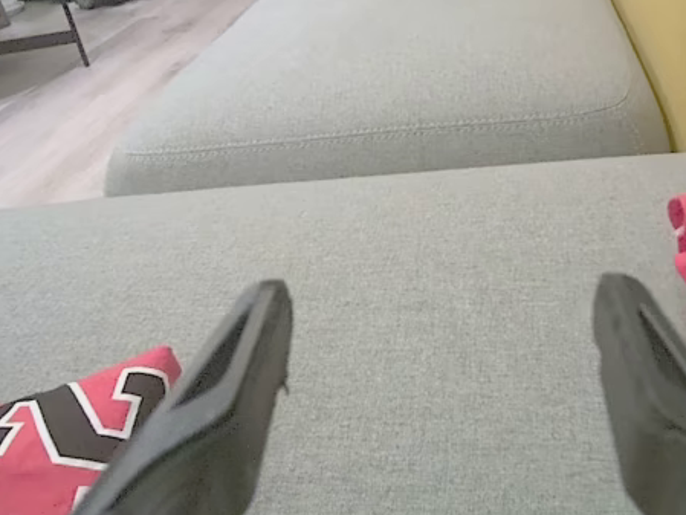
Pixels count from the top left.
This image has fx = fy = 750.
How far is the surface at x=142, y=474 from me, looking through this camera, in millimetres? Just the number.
77
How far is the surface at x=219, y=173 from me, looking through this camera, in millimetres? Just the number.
742
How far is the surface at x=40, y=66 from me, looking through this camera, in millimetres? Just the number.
2601
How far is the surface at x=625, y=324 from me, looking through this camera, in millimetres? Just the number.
94
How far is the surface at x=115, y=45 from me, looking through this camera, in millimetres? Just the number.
2665
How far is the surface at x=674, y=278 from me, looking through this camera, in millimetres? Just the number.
340
